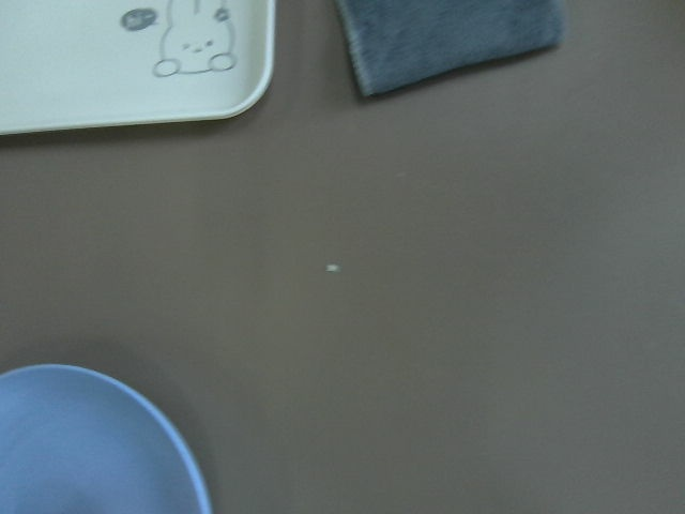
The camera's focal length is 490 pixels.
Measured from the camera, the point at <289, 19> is 13.1in away.
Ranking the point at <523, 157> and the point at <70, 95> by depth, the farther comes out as the point at <70, 95>.
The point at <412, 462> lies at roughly 11.5in from the camera.
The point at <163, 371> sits 13.0in from the camera.
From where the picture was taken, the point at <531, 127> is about 11.6in away.
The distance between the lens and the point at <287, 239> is 12.6in.
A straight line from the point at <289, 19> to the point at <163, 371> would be 9.8in long.
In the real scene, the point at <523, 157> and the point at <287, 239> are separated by 6.0in, point to point.
